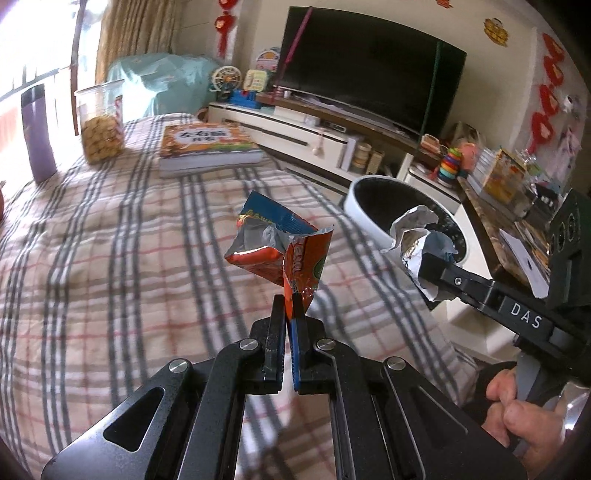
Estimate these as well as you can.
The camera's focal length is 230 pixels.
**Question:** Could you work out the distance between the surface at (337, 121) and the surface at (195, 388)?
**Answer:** Roughly 1441 mm.

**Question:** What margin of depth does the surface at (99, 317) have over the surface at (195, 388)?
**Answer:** It's 70 mm farther away.

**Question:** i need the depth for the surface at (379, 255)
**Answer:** About 217 mm from the camera.

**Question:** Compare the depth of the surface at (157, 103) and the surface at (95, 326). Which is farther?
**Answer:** The surface at (157, 103) is further.

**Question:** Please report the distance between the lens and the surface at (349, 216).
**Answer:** 247 mm or so.

